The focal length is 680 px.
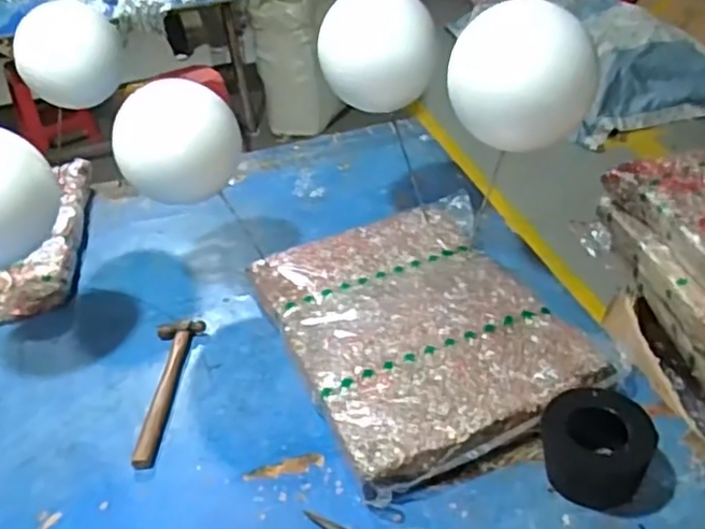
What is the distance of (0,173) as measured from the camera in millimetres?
906

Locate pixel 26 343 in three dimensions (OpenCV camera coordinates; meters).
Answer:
(-0.550, 0.133, 1.141)

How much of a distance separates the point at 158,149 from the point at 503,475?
0.684 m

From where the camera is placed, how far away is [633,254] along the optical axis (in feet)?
3.589

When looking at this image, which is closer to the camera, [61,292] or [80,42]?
[61,292]

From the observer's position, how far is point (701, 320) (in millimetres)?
908

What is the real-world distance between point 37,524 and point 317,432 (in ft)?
1.171

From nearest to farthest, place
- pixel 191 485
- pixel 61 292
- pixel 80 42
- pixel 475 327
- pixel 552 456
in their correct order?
pixel 552 456 < pixel 191 485 < pixel 475 327 < pixel 61 292 < pixel 80 42

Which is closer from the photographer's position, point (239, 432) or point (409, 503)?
point (409, 503)

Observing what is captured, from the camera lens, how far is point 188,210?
142.3cm

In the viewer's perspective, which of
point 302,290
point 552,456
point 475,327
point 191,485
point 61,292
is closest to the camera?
point 552,456

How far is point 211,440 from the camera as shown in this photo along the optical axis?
2.939 feet

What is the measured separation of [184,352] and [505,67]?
63.5 cm

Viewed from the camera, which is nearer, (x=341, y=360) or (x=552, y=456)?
(x=552, y=456)

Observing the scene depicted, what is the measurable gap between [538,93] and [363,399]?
1.507 ft

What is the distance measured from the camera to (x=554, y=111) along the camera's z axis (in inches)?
35.93

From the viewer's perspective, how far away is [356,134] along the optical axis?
66.96 inches

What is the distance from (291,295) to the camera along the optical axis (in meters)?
1.067

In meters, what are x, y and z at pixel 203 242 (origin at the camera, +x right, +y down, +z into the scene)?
(-0.299, -0.044, 1.357)

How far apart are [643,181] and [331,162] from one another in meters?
0.724

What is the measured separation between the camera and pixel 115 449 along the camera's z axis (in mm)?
915

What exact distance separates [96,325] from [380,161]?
0.720 meters

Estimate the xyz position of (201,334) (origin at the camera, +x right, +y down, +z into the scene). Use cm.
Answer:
(-24.5, 11.4, 109.6)
